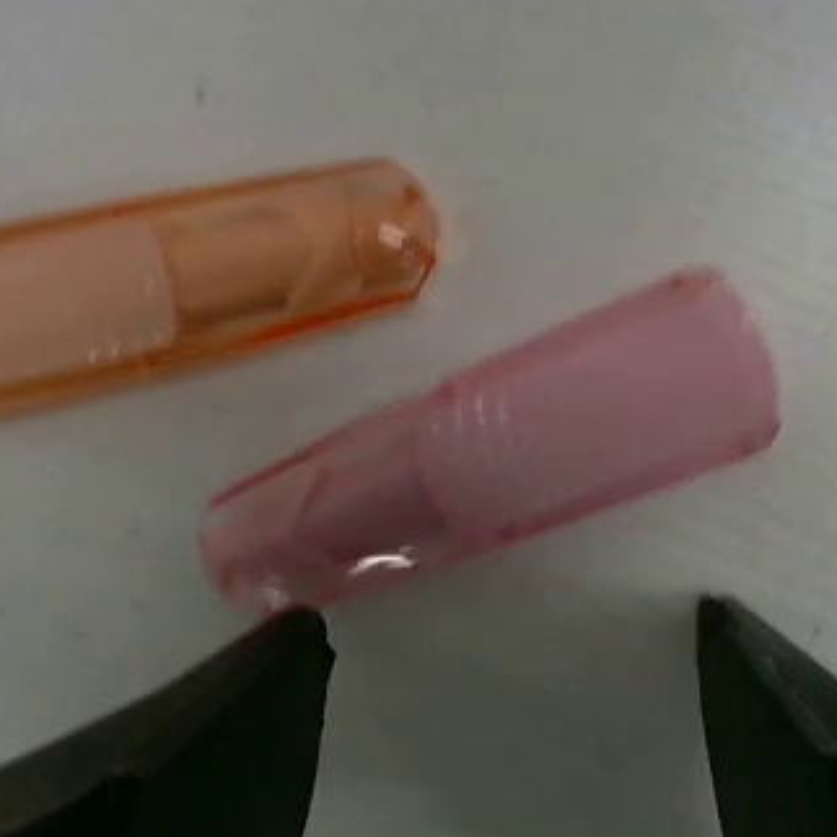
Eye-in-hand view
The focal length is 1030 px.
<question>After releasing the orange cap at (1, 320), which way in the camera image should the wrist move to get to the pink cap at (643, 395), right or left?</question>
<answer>right</answer>
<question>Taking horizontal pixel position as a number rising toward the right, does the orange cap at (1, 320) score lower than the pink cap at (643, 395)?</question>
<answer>yes</answer>
